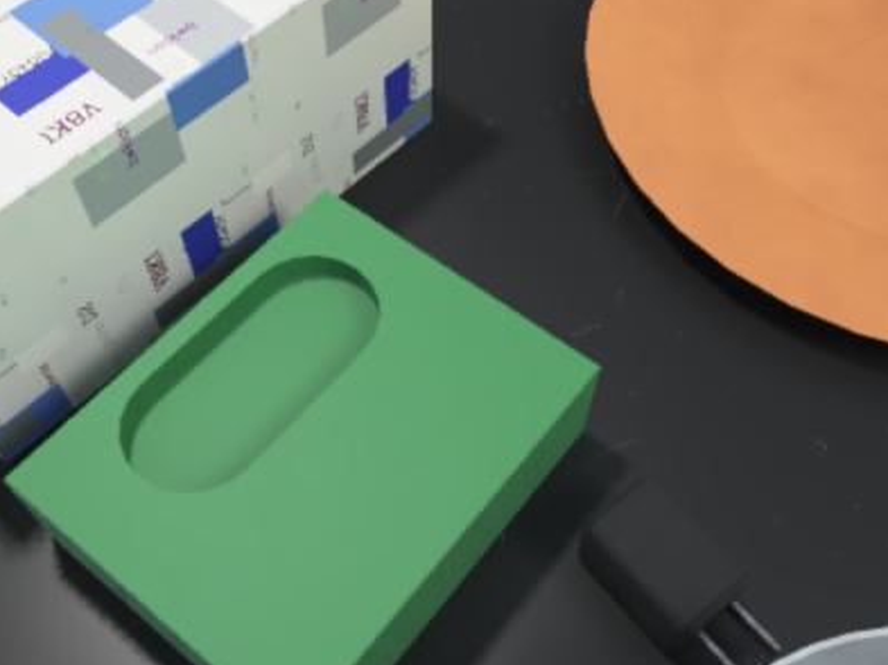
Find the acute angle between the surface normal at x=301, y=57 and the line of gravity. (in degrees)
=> 90
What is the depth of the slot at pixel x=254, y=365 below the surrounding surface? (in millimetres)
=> 9
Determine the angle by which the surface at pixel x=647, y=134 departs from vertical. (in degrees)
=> 79
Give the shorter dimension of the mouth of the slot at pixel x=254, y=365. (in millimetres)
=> 40
